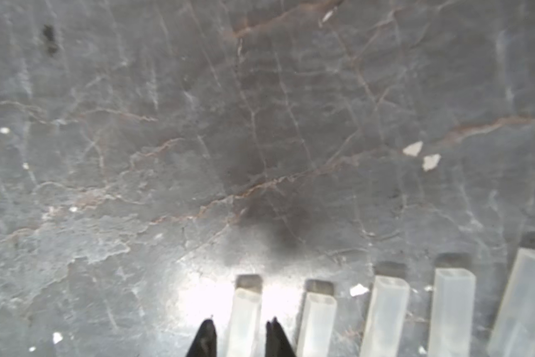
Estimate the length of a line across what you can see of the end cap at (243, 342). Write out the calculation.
Actual size ≈ 1.3 cm
Edge pixels: (226, 340), (256, 344)
Size in the image = √((256 − 226)² + (344 − 340)²) = 30 px
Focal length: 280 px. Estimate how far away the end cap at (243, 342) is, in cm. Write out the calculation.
Distance from the camera = focal length × actual size ÷ size in the image = 280 × 1.3 ÷ 30 = 12.1 cm
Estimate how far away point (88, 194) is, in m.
0.109
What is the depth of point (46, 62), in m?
0.097
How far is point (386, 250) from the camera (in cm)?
10.4
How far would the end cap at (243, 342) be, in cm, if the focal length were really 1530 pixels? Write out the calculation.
Distance from the camera = focal length × actual size ÷ size in the image = 1530 × 1.3 ÷ 30 = 66.3 cm
